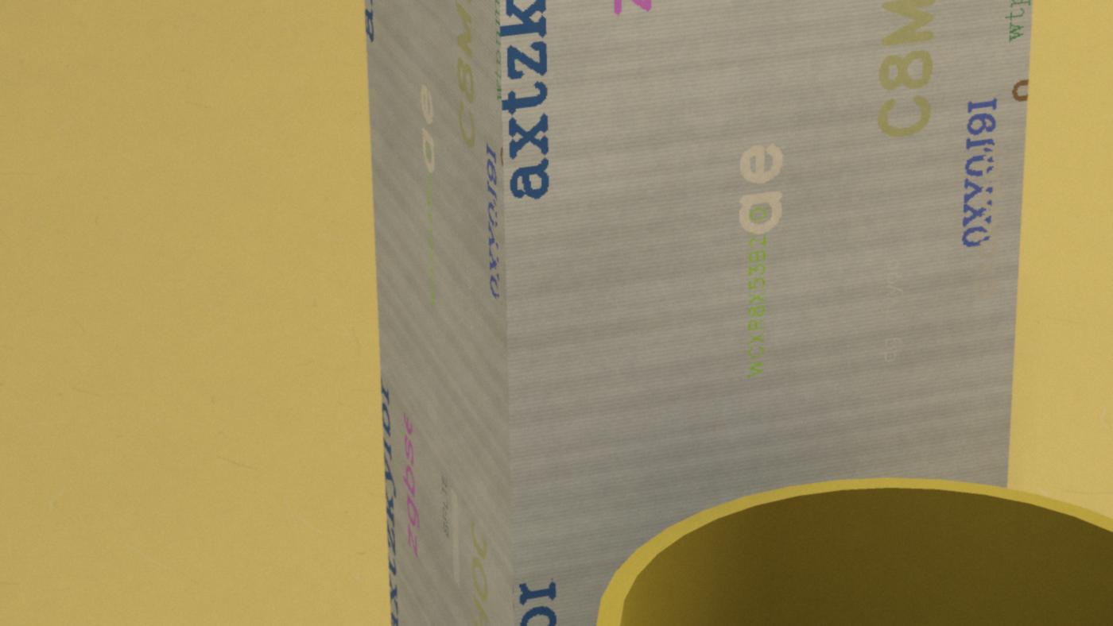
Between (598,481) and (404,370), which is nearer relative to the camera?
(598,481)

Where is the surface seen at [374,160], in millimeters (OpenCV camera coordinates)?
(-29, -24, 471)

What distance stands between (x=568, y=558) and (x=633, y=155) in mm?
61

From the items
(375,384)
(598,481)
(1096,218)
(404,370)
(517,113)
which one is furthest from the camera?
(1096,218)

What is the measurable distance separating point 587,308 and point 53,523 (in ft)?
0.810

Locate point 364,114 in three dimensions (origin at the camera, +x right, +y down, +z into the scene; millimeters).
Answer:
(-55, -57, 852)

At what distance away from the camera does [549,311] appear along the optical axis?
408 mm

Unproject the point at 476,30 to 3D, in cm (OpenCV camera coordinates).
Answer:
(-1.1, -3.8, 40.1)

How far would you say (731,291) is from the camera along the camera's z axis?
41.6cm

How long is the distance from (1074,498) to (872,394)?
212mm

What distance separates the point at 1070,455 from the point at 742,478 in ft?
0.773

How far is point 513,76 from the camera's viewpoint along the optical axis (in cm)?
39.3

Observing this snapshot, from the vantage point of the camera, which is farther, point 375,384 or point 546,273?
point 375,384

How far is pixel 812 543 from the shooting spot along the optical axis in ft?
1.349

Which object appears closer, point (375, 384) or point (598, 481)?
point (598, 481)

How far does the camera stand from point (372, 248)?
76.1 cm

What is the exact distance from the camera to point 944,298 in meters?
0.427

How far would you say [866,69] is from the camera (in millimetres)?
409

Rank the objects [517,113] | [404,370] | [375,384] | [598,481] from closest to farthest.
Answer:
[517,113], [598,481], [404,370], [375,384]

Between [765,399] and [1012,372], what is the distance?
0.128 feet

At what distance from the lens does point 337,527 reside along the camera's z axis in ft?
2.044

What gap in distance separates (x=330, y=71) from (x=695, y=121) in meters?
0.492

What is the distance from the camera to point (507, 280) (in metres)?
0.405
